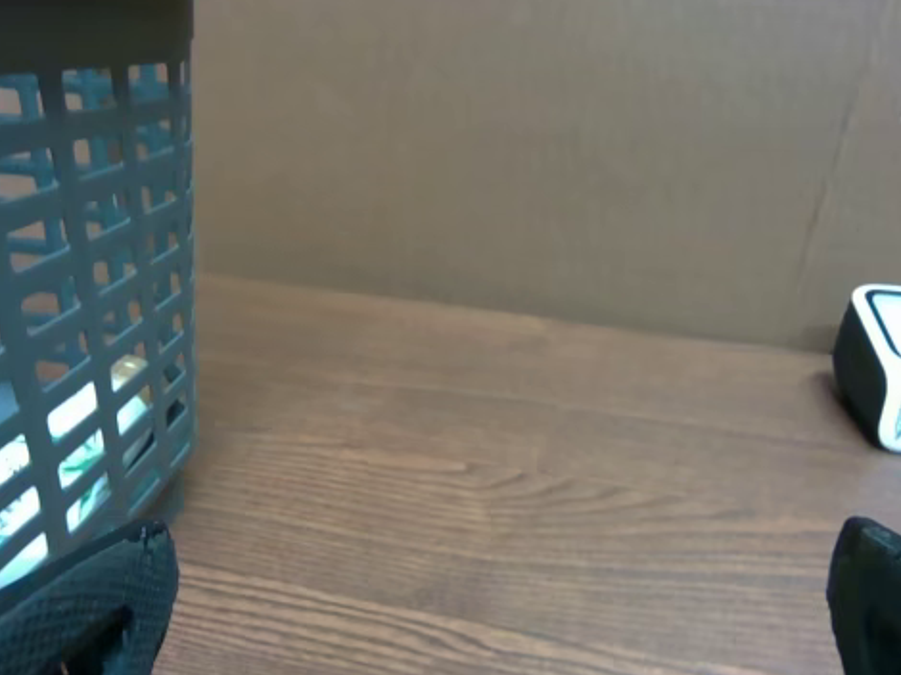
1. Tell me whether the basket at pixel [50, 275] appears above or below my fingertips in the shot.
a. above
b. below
a. above
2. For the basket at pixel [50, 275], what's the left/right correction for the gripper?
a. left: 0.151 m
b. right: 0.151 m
a. left: 0.151 m
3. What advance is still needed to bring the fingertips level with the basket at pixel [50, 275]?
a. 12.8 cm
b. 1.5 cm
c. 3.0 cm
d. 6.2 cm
a. 12.8 cm
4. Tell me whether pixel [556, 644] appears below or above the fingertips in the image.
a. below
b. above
a. below
